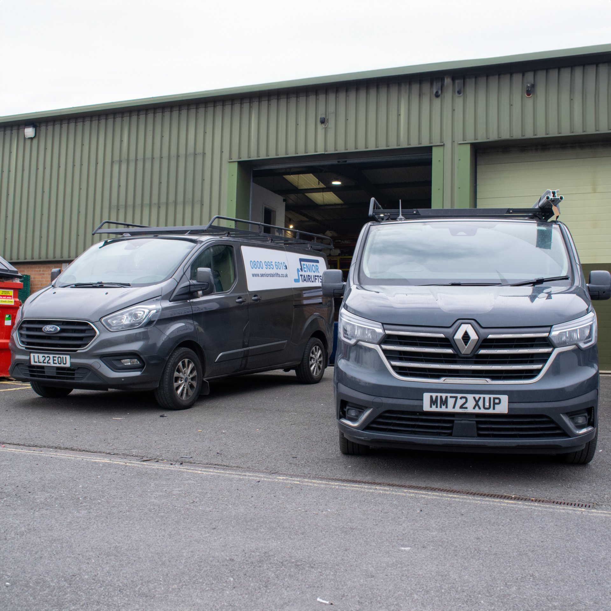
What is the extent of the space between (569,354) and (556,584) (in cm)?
186

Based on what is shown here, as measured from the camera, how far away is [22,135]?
16391 millimetres

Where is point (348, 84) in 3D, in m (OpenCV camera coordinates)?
(0.89, -4.57, 13.66)

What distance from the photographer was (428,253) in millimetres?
5504

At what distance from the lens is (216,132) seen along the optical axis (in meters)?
14.7

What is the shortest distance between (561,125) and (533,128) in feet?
1.62

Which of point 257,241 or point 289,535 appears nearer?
point 289,535

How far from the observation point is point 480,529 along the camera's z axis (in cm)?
347

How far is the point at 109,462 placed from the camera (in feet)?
15.5

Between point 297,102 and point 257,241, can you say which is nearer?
point 257,241

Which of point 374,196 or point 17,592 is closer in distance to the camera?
point 17,592

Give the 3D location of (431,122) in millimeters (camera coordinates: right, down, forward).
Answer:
(2505, -3630, 13109)

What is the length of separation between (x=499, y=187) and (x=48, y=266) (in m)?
10.6

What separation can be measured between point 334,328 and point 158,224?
20.6ft

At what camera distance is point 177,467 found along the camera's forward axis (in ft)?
15.3

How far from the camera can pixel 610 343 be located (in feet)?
40.9

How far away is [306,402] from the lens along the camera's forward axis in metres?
8.00

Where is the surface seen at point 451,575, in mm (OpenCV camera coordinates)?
(633, 1167, 2857)

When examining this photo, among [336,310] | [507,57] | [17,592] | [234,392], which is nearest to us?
[17,592]

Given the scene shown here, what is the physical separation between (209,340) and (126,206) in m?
8.87

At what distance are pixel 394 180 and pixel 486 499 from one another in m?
16.6

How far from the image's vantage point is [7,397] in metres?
7.79

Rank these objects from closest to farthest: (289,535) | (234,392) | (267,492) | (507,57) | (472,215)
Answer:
1. (289,535)
2. (267,492)
3. (472,215)
4. (234,392)
5. (507,57)
